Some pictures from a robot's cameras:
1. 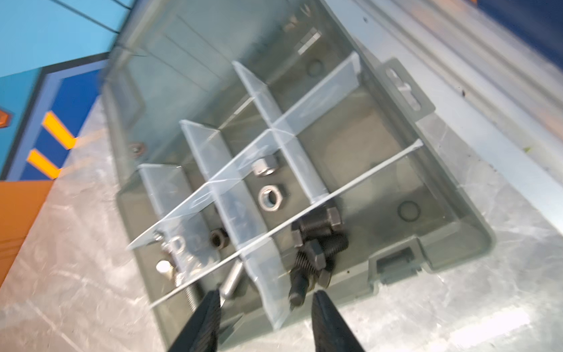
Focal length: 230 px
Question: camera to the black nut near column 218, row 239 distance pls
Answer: 10.1 inches

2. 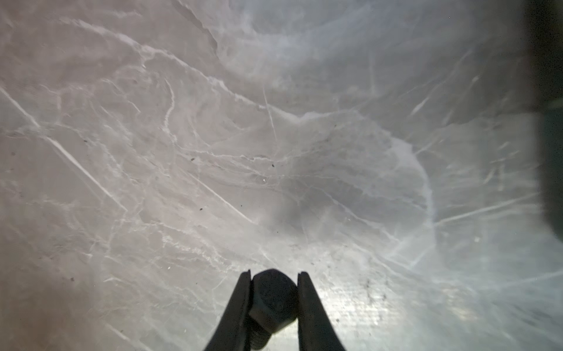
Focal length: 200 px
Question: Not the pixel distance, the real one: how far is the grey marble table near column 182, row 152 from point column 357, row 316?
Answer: 6.7 inches

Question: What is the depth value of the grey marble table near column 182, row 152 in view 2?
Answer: 6.4 inches

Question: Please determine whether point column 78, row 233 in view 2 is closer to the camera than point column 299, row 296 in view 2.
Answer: nope

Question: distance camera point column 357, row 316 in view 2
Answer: 5.0 inches

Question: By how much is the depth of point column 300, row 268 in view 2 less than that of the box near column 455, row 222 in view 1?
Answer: 1.3 inches

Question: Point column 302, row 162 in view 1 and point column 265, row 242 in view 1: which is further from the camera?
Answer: point column 265, row 242 in view 1

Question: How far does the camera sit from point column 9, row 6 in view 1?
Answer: 9.0 inches

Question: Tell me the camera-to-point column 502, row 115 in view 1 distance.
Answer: 7.1 inches

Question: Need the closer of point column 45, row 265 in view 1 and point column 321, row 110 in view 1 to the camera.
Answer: point column 321, row 110 in view 1

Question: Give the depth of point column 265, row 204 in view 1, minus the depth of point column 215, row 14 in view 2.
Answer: 2.8 inches

